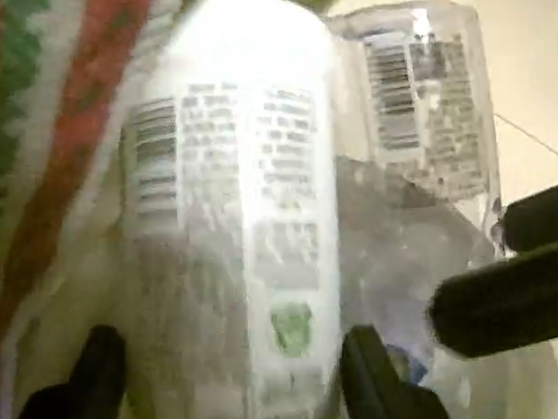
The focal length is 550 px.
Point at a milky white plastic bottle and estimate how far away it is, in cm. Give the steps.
Location: (228, 217)
Opposite edges: (129, 341), (339, 338)
Size in pixels = √((339 - 129)² + (341 - 338)²) = 210 px
Actual size ≈ 4.1 cm
Distance = focal length × actual size / size in pixels = 550 × 4.1 / 210 = 10.7 cm
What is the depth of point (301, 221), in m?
0.104
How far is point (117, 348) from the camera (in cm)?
10.9
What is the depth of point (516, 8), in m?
0.693
